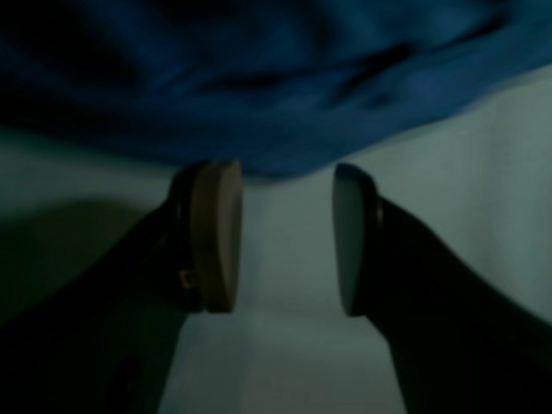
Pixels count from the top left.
Which of the spot at pixel (73, 169) and the spot at pixel (283, 310) is at the greater distance from the camera?
spot at pixel (283, 310)
camera to the spot at pixel (305, 398) longer than camera to the spot at pixel (108, 142)? (Y/N)
Y
How far would I have to move to get from the spot at pixel (305, 398) to the spot at pixel (73, 169) in a straight line in millimetres? No need to be exact. Digits only.
146
Depth to the spot at pixel (228, 366), please. Answer in millimetres. No need to be exact. Digits only.
160
